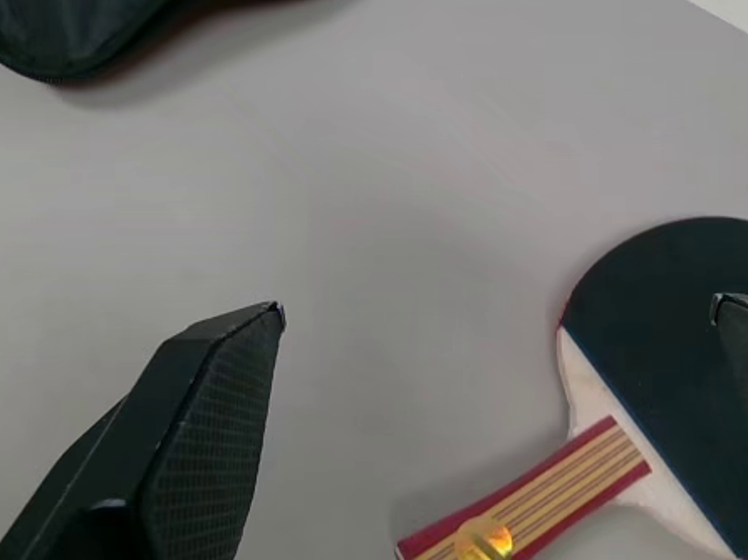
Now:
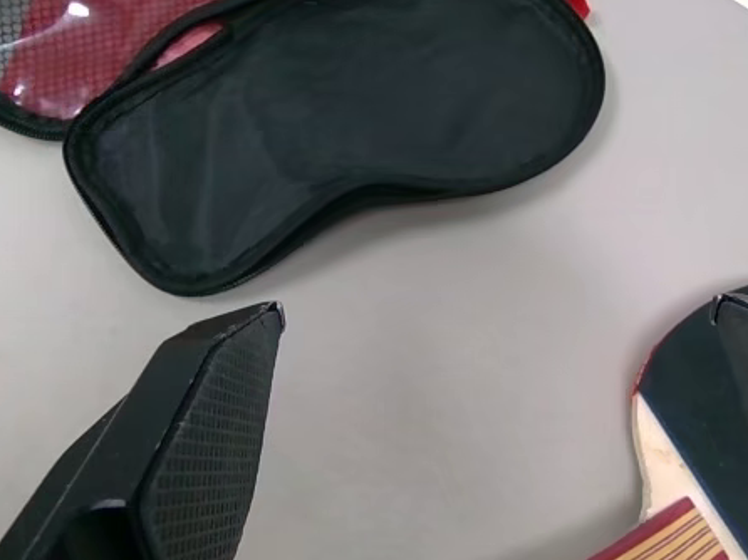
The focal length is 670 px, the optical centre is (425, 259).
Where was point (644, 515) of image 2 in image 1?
[571, 434]
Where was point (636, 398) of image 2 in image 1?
[560, 331]
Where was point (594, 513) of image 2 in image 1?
[527, 441]
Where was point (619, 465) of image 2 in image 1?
[549, 396]
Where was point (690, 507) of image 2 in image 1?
[612, 423]
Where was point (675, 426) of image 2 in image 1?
[595, 352]
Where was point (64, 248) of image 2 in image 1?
out of view
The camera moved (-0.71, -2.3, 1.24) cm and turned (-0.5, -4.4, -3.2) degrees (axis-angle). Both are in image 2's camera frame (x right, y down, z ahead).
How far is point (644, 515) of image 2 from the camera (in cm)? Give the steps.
Match in image 1: (571, 434)
Lens distortion: small
With the camera's turn undone = (571, 434) rotated by (0.5, 4.4, 3.2) degrees = (615, 441)
Parallax in y = 441 - 515 = -74 px
Pixels from centre = 441 - 259 = 182 px
Depth = (focal length * move down - pixels from centre * move ahead) / parallax = (670 * (-2.3) - 182 * 1.24) / (-74) = (-1541 - 225.68) / (-74) = -1766.68 / (-74) = 23.9 cm
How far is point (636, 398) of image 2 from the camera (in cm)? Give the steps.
Match in image 1: (560, 331)
Lens distortion: small
With the camera's turn undone = (560, 331) rotated by (0.5, 4.4, 3.2) degrees = (610, 335)
Parallax in y = 335 - 398 = -63 px
Pixels from centre = 335 - 259 = 76 px
Depth = (focal length * move down - pixels from centre * move ahead) / parallax = (670 * (-2.3) - 76 * 1.24) / (-63) = (-1541 - 94.24) / (-63) = -1635.24 / (-63) = 26.0 cm
